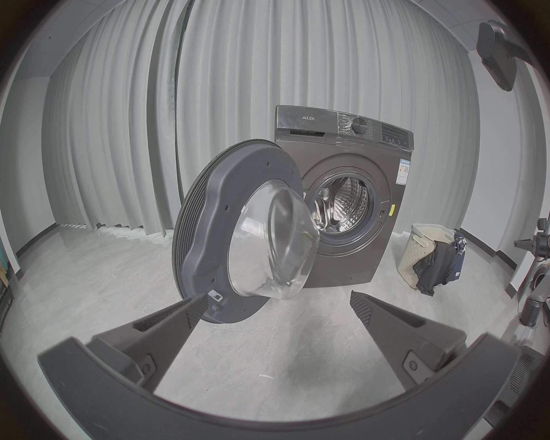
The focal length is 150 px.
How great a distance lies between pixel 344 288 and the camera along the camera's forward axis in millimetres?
773

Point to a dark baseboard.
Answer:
(35, 237)

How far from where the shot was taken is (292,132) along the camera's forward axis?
47.1cm

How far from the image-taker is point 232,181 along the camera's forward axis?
0.729 feet

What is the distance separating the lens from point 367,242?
2.137ft

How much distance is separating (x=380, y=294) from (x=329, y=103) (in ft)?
4.130

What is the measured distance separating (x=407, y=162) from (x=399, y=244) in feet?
3.402

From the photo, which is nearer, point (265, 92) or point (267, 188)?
point (267, 188)

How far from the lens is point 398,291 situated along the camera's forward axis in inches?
27.81

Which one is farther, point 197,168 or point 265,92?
point 197,168

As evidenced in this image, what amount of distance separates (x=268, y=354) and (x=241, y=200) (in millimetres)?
593

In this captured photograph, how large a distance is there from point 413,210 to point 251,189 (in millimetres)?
1792

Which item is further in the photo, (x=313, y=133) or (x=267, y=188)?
(x=313, y=133)

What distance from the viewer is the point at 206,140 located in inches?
36.07

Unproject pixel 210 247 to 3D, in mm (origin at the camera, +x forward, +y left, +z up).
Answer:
(214, 96, -41)

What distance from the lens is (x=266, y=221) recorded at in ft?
0.833

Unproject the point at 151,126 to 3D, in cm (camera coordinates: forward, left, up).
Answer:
(78.0, 88.3, 66.6)

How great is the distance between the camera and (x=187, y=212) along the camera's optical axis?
0.657 ft

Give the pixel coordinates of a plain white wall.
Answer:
(21,170)
